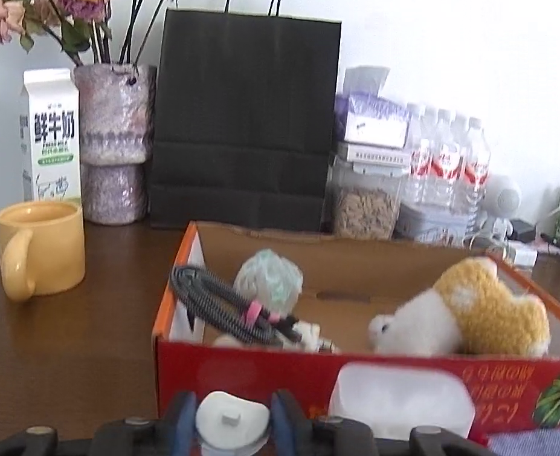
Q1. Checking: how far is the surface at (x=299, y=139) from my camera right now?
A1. That's 0.642 m.

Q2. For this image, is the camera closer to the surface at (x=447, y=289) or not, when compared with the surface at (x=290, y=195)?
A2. Yep

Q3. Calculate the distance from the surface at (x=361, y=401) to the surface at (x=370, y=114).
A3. About 0.509 m, straight-line.

